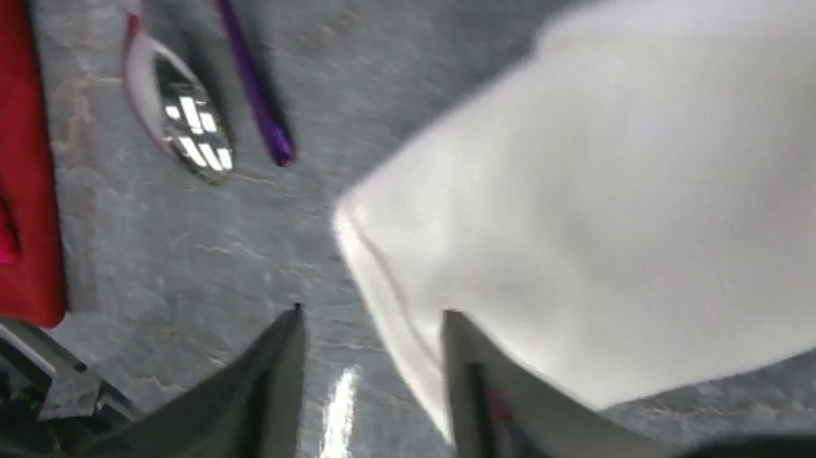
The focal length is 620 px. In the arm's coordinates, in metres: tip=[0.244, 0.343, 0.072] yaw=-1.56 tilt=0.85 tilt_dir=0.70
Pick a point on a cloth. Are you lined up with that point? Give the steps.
Cloth: pixel (656, 212)
Where the gripper would land if it went straight down: (460, 279)
Offset right in the picture ≈ 0.051 m
Offset up in the picture ≈ 0.025 m
Picture right, in the arm's axes = (cos(yaw), sin(yaw)) = (cos(-1.56), sin(-1.56)) = (0.011, -1.000)
Picture up, in the arm's axes = (-sin(yaw), cos(yaw)) = (1.000, 0.011)
Move = offset right × picture right + offset up × picture up = 0.051 × (0.011, -1.000) + 0.025 × (1.000, 0.011) = (0.026, -0.051) m
Goal = tip + move = (0.244, 0.343) + (0.026, -0.051) = (0.270, 0.292) m
Distance to move = √(0.026² + (-0.051)²) = 0.057 m
Lined up (within 0.02 m)? 0.057 ≥ 0.02, so no
